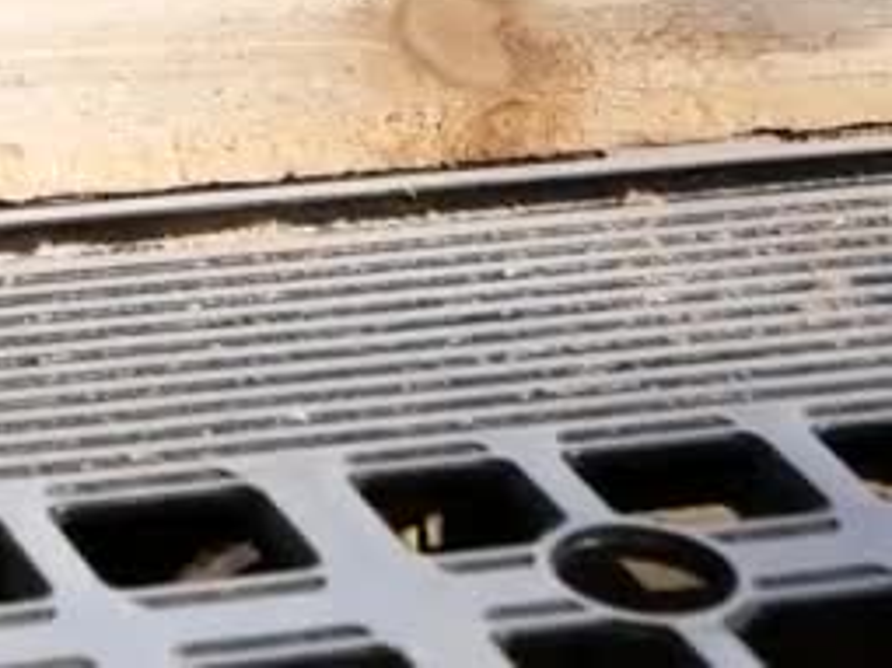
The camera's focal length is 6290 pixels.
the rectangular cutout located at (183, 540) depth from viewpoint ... 103.1 centimetres
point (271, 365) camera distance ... 106.2 centimetres
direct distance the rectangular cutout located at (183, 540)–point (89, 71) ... 13.9 centimetres
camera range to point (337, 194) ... 112.2 centimetres
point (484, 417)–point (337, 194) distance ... 8.4 centimetres
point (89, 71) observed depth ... 114.6 centimetres
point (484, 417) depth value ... 104.8 centimetres
